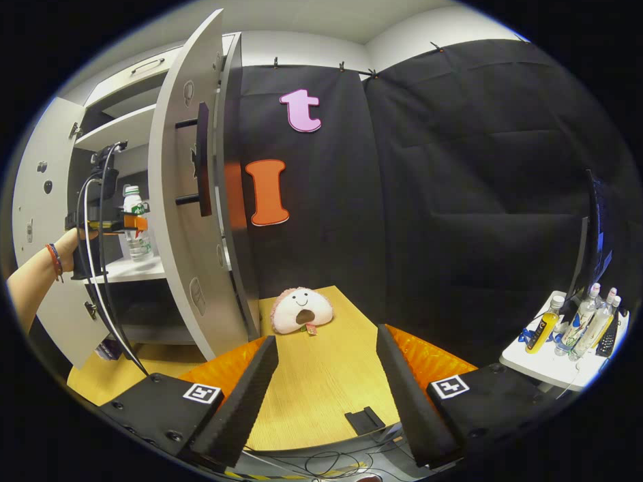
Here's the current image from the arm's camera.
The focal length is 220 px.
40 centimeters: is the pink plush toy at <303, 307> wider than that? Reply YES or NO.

NO

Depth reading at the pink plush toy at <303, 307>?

approximately 69.4 centimeters

